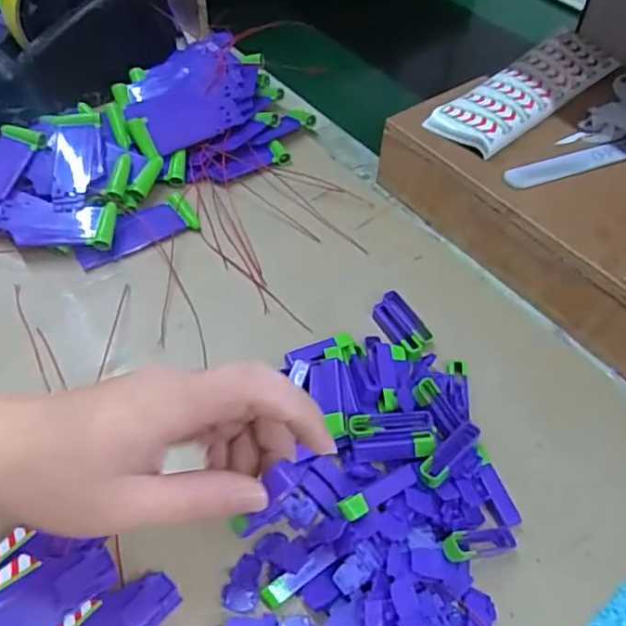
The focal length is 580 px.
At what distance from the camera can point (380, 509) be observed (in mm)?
288

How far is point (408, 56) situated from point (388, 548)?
70.7cm

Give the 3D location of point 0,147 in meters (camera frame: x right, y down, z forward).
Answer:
(-0.239, -0.126, 0.444)

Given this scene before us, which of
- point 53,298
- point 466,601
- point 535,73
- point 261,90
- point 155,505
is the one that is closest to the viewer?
point 155,505

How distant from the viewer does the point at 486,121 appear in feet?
1.343

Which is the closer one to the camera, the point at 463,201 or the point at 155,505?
the point at 155,505

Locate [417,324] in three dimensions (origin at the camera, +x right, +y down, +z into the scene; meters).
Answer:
(0.069, 0.007, 0.377)

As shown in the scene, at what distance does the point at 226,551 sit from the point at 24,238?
0.859 ft

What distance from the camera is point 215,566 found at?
0.292 meters

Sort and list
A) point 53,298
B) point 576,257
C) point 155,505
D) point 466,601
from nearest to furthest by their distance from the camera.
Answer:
point 155,505
point 466,601
point 576,257
point 53,298

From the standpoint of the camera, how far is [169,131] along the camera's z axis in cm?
45.8

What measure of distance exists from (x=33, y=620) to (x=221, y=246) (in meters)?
0.258

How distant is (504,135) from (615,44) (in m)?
0.170

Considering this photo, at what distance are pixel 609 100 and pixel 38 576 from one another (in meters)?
0.502

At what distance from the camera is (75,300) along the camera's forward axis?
393 millimetres

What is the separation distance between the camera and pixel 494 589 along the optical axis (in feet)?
0.943

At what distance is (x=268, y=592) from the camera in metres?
0.279

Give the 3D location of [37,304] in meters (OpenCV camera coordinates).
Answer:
(-0.185, -0.006, 0.390)

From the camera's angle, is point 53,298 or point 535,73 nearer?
point 53,298

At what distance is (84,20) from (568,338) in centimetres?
46.2

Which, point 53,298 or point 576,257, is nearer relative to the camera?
point 576,257

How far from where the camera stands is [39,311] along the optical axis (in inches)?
15.27

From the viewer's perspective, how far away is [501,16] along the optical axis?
0.705m
